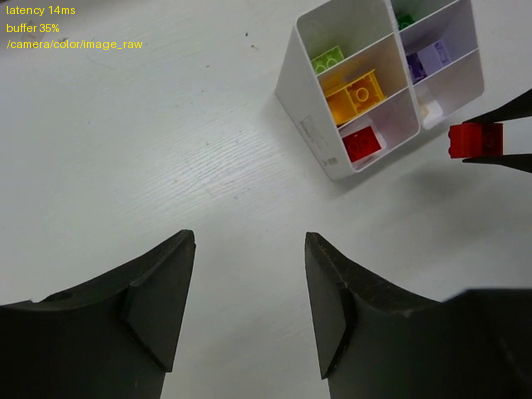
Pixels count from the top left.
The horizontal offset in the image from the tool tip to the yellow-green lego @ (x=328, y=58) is 83 mm right.
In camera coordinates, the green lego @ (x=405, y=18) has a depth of 397 mm.
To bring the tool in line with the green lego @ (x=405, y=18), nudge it right.
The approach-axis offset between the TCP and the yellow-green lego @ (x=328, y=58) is 285 mm.
